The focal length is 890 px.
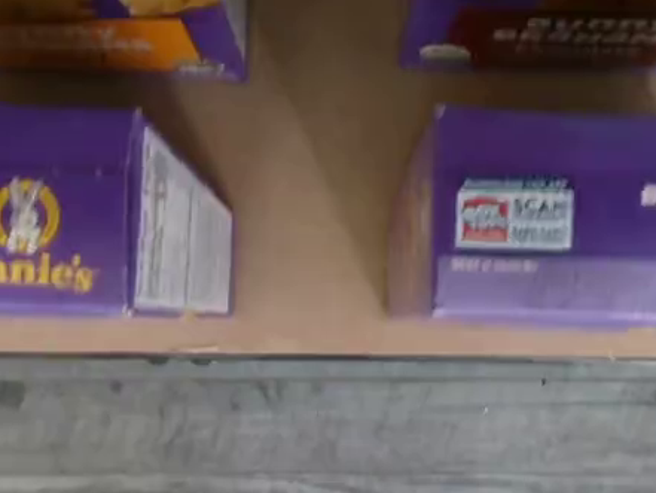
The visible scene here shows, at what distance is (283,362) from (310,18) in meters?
0.174

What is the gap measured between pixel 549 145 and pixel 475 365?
0.278 metres

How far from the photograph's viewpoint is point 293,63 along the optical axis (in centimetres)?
40.4

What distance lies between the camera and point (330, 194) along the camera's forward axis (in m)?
0.401

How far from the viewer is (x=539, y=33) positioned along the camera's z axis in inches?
13.76

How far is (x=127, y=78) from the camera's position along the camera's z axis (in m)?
0.402

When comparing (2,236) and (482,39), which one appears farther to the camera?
(482,39)

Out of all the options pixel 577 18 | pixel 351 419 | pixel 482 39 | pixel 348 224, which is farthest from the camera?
pixel 351 419

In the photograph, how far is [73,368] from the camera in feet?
1.524

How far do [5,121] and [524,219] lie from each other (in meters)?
0.117

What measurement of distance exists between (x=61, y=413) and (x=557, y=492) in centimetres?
25.7

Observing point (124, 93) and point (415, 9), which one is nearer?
point (415, 9)

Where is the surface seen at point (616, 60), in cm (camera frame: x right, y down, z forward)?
(12.1, -7.8, 38.2)

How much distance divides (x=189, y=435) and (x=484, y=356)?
0.161 meters

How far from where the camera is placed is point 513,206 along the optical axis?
0.646 ft

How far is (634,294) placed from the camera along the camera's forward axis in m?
0.195

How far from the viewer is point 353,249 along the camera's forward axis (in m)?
0.399

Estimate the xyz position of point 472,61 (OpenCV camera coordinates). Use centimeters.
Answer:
(6.2, -7.9, 38.6)

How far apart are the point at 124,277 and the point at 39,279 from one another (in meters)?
0.019

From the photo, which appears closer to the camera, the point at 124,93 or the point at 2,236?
the point at 2,236

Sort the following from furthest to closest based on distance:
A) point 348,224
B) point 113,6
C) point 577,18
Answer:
point 348,224 > point 577,18 > point 113,6

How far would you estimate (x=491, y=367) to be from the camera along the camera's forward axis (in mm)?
463

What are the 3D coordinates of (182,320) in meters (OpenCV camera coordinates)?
(-0.065, 0.033, 0.396)
